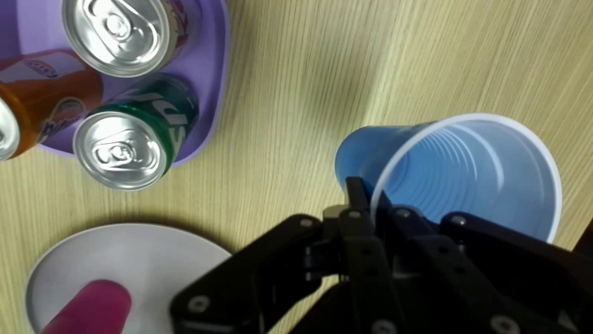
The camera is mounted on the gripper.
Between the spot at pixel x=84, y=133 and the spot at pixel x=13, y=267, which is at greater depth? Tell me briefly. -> Looks like the spot at pixel x=13, y=267.
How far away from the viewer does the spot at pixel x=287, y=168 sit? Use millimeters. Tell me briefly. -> Approximately 339 millimetres.
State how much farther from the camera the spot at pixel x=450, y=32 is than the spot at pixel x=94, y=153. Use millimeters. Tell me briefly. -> 88 millimetres behind.
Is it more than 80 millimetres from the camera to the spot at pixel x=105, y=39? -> yep
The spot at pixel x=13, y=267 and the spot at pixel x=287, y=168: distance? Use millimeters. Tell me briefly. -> Best guess: 318 millimetres.
